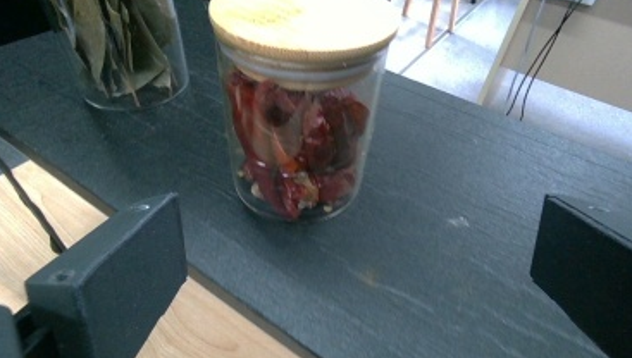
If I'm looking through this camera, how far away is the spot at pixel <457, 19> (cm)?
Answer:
242.2
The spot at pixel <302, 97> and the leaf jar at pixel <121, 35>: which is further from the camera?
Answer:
leaf jar
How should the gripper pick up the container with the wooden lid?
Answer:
Grip it gently around its clear sides and keep it upright, since it may be glass.
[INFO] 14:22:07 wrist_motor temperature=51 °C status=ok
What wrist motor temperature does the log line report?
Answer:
51 °C
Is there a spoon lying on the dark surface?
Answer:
No, there's no spoon there.
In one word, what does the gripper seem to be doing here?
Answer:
Grasping
